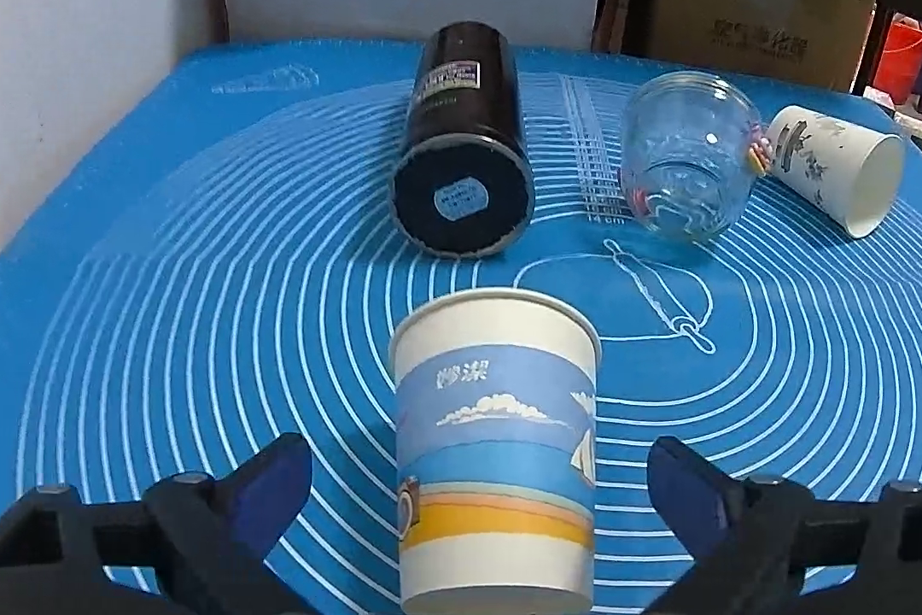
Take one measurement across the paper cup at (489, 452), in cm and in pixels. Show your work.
Physical span ~ 5.3 cm
Opposite edges: (396, 456), (595, 448)
Span in pixels = sqrt((595 - 396)**2 + (456 - 448)**2) = 199 px
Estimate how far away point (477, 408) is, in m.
0.162
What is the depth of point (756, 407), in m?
0.243
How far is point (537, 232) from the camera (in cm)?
32.5
